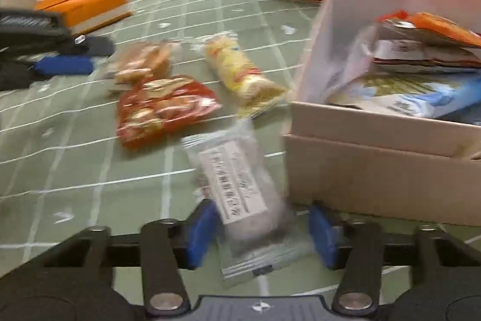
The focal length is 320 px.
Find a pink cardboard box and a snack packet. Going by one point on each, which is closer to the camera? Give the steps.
Pink cardboard box: at (360, 162), depth ≈ 13.4 cm
Snack packet: at (160, 107), depth ≈ 23.1 cm
Compare the depths: 13.4 < 23.1
Closer to the camera: pink cardboard box
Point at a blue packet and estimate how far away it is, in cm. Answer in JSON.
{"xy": [418, 95], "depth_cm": 16.1}
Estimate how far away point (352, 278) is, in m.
0.064
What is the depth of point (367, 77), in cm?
19.5
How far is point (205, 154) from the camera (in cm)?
19.7
